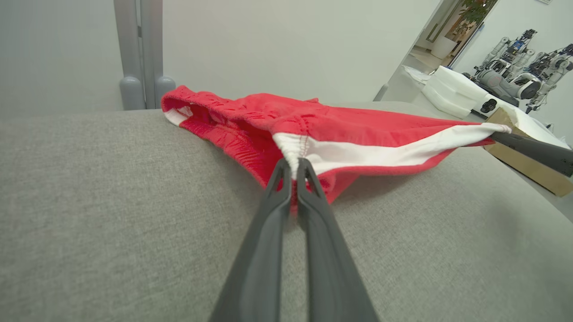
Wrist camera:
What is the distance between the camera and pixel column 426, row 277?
6.5 inches
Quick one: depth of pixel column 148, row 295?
4.2 inches
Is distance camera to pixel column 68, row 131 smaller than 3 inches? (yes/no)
no
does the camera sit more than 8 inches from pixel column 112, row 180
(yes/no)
no
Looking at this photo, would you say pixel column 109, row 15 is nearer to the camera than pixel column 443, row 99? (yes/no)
yes
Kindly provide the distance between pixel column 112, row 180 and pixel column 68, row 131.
2.8 inches
